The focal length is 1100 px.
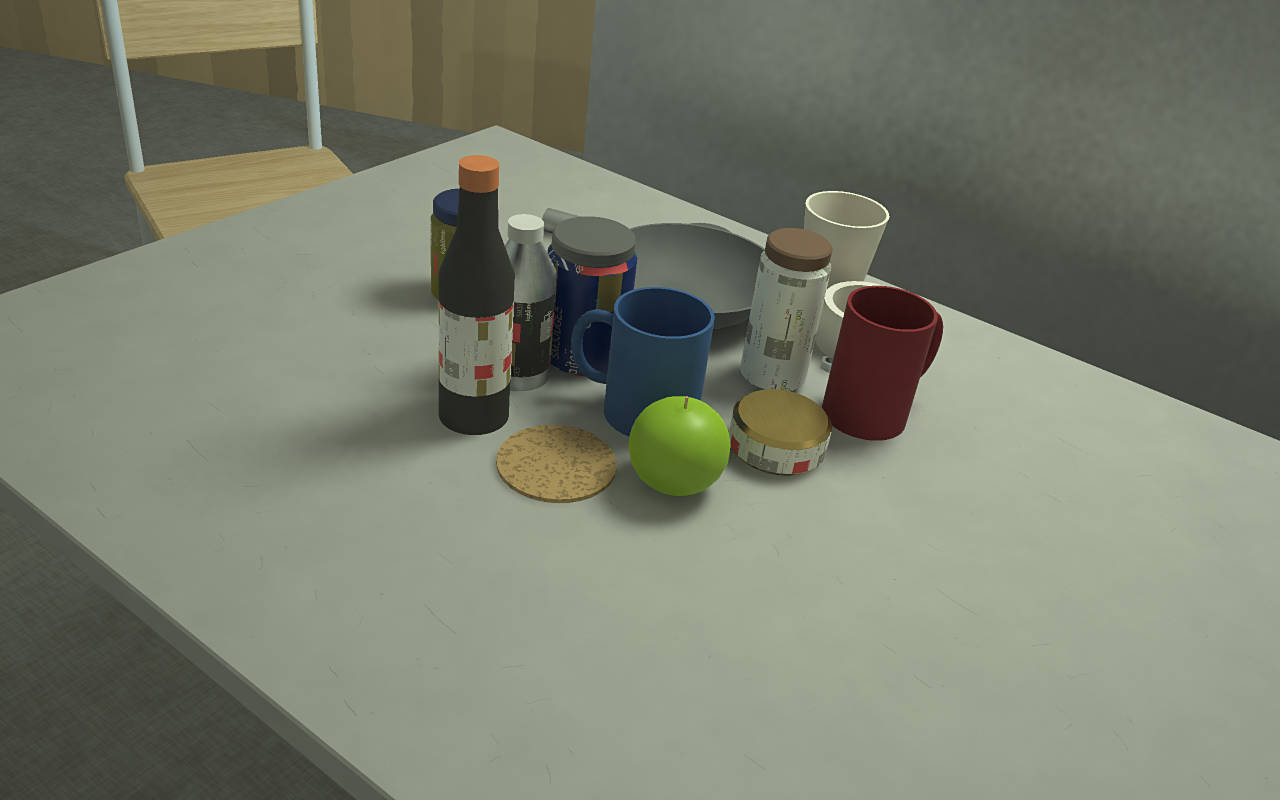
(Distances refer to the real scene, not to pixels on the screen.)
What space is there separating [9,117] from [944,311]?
3.444 meters

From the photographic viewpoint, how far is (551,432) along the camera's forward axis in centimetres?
93.4

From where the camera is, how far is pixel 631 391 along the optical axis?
0.921m

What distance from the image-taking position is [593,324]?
97.8cm

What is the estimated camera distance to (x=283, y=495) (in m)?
0.840

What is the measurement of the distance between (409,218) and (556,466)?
0.472 meters

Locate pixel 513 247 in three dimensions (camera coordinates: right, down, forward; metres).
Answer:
(-0.106, -0.128, 0.923)

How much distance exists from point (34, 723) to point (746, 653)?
1.435 m

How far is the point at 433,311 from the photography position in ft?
3.552

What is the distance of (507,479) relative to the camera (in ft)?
2.876

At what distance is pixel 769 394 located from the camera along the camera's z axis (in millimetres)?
960

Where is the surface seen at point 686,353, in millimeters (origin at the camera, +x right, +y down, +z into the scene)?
(38, -38, 898)

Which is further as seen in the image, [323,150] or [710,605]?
[323,150]

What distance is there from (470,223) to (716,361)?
1.052 feet

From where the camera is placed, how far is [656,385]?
2.988 ft

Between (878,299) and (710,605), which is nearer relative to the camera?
(710,605)

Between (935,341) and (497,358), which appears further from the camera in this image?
(935,341)
